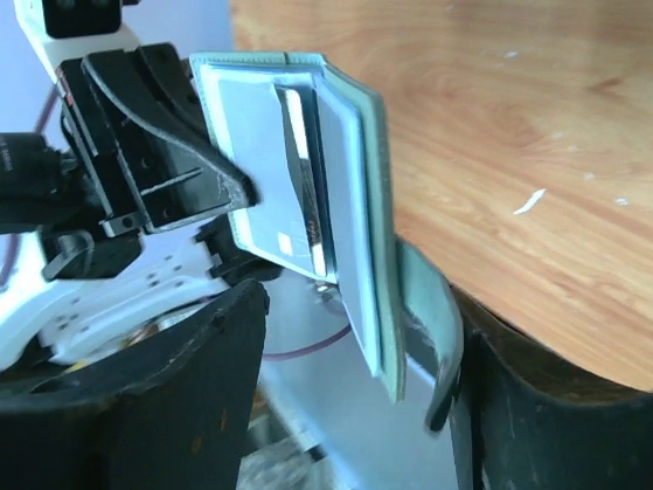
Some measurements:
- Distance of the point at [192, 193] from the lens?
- ~0.274 metres
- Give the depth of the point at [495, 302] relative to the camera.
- ~0.423 metres
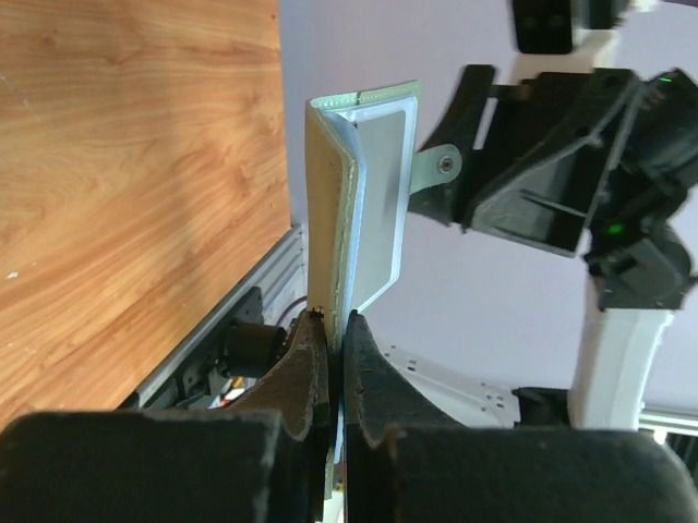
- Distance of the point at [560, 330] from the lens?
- ~0.788 metres
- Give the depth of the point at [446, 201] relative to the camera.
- ~0.288 metres
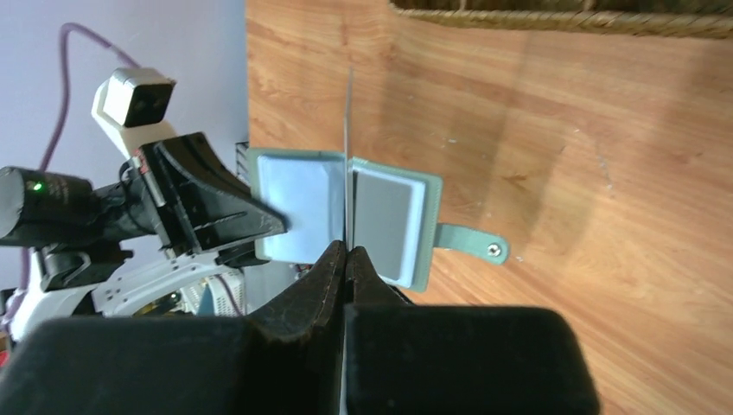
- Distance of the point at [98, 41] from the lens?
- ~0.609 metres
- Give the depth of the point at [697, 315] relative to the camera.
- ~0.234 metres
